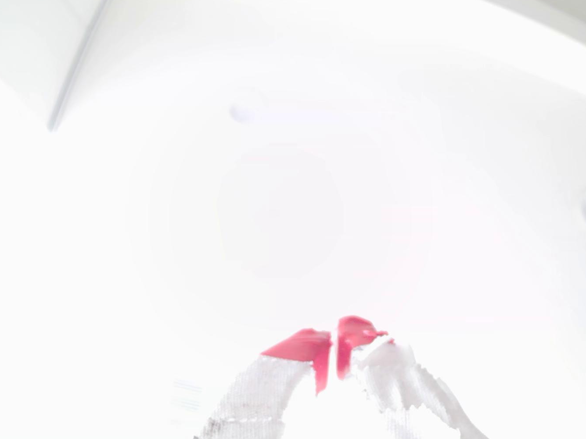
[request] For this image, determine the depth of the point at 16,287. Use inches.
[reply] 10.5 in from the camera.
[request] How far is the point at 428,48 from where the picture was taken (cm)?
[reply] Roughly 27.0 cm.
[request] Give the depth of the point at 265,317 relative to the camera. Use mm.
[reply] It's roughly 265 mm from the lens.
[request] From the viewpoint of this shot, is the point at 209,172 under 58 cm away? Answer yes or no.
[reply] yes
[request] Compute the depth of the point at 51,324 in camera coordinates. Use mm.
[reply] 266 mm or so.
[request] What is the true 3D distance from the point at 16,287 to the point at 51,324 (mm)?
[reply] 30 mm or so.
